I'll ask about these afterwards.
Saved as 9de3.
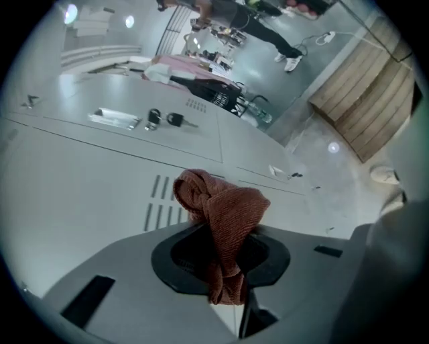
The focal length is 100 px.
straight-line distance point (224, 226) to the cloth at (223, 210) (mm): 14
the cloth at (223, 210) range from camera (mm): 88
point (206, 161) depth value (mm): 168
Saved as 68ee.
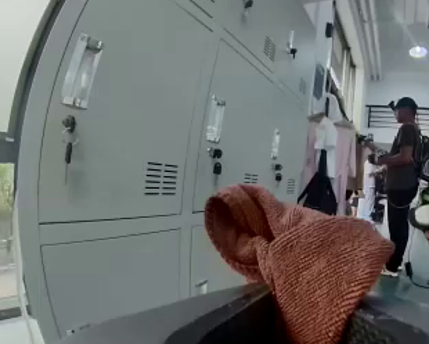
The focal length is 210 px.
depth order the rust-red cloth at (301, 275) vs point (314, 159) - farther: point (314, 159)
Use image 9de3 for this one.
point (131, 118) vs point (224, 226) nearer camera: point (224, 226)
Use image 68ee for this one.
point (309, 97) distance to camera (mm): 863
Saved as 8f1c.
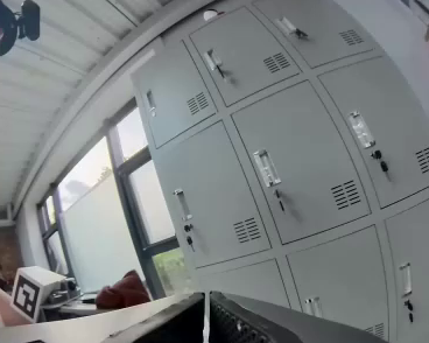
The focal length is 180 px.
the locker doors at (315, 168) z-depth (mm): 429
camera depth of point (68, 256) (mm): 2371
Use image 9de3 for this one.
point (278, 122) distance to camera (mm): 826
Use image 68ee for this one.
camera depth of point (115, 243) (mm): 352
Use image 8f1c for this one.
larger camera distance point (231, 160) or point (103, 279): point (103, 279)
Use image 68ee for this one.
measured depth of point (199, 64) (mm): 442
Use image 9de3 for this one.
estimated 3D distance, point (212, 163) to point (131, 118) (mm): 167
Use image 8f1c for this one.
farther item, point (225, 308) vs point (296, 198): point (296, 198)
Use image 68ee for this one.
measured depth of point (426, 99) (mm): 3362
